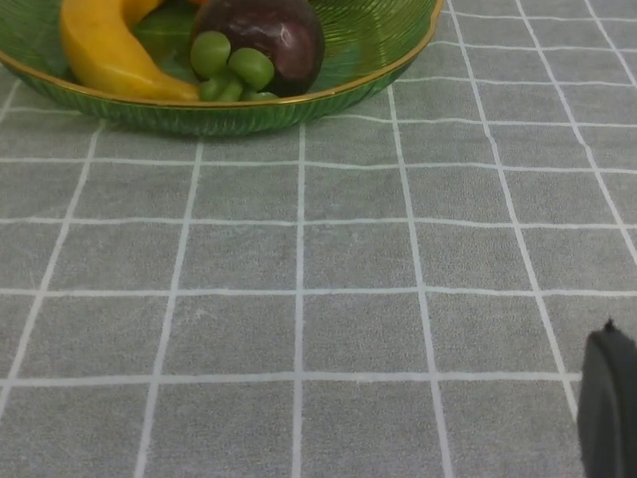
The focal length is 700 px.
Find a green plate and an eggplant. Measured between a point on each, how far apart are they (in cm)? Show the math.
Green plate: at (377, 9), depth ≈ 41.7 cm
Eggplant: at (268, 22), depth ≈ 31.6 cm
Offset across the image ≈ 6.2 cm
Depth offset = 41.7 - 31.6 = 10.1 cm
Total distance = √(offset across the image² + depth offset²) = √(6.2² + 10.1²) = 11.9 cm
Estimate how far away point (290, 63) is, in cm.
32.5
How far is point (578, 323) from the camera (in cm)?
27.1
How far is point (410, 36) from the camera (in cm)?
36.5
